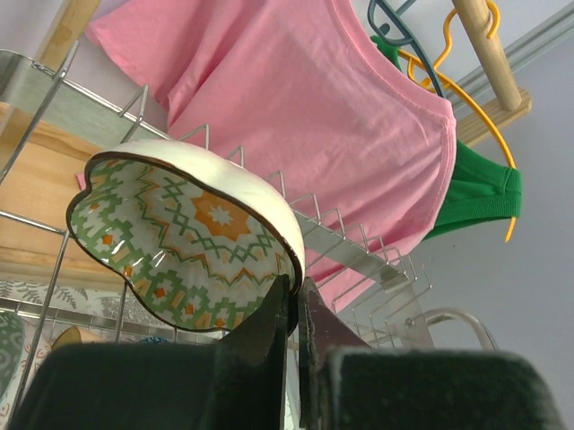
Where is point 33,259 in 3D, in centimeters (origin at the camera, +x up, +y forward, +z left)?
(-4.7, 40.4, 29.8)

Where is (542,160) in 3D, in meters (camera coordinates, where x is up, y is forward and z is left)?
(0.090, 0.534, -0.388)

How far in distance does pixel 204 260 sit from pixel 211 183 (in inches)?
2.60

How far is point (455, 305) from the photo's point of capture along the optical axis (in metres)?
0.565

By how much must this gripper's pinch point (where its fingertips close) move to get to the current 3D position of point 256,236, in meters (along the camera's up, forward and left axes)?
(0.011, 0.010, 0.014)

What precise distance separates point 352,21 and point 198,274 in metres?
0.325

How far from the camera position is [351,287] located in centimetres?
45.5

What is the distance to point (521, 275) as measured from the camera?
50.9cm

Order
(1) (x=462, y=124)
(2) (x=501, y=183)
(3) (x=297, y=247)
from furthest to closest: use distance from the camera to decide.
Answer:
(1) (x=462, y=124) → (2) (x=501, y=183) → (3) (x=297, y=247)

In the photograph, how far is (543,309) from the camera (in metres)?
0.479

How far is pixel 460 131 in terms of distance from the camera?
0.561 metres

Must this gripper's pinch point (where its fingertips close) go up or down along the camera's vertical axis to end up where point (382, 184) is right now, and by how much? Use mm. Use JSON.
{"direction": "up", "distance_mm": 59}

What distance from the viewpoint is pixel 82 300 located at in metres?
0.467

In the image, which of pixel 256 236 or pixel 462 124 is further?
pixel 462 124

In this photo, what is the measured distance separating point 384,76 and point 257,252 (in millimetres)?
297

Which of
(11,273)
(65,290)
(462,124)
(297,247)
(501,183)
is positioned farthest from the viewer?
(462,124)

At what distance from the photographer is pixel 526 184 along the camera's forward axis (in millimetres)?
539

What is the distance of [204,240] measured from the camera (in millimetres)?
173

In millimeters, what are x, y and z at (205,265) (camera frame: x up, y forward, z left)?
(-23, 174, 42)

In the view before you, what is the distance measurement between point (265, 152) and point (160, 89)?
17.6cm

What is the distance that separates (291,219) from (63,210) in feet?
1.580

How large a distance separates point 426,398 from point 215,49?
0.457m

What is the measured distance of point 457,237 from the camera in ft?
1.934

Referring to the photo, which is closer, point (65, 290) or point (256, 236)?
point (256, 236)

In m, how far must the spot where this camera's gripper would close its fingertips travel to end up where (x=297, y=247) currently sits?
0.026

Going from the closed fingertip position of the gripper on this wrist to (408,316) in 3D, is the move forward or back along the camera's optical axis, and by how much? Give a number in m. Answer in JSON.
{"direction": "forward", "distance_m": 0.198}
